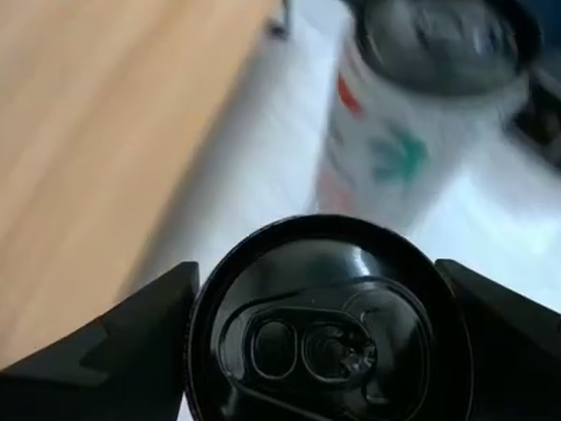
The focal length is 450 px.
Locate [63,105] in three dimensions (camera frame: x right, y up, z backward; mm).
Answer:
(-123, 59, -250)

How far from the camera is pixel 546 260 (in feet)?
0.878

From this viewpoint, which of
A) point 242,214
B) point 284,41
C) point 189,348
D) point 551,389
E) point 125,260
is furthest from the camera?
point 284,41

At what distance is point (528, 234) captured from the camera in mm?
274

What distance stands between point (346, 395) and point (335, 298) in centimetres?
1.8

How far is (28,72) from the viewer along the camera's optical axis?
259mm

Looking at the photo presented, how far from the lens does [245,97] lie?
0.310 meters

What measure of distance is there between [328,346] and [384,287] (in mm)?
16

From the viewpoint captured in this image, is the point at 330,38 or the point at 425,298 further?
the point at 330,38

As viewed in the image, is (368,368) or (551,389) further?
(368,368)

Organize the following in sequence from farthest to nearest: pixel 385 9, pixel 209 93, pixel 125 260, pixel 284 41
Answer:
pixel 284 41 → pixel 209 93 → pixel 125 260 → pixel 385 9

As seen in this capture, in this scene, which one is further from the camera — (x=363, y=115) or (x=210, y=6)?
(x=210, y=6)

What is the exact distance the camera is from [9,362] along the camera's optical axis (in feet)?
0.640

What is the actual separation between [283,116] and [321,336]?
234mm

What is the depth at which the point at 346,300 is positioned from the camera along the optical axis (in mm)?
90

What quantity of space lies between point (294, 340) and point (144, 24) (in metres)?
0.250

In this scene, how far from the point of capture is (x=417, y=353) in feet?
0.283

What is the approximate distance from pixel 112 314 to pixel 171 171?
6.55 inches

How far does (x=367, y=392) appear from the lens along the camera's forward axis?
0.084 m

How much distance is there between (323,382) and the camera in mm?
84

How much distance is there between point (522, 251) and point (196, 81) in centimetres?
21.4

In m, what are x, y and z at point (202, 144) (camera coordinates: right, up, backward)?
(-0.043, 0.036, -0.246)

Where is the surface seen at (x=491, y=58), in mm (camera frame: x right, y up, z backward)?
(59, 43, -128)
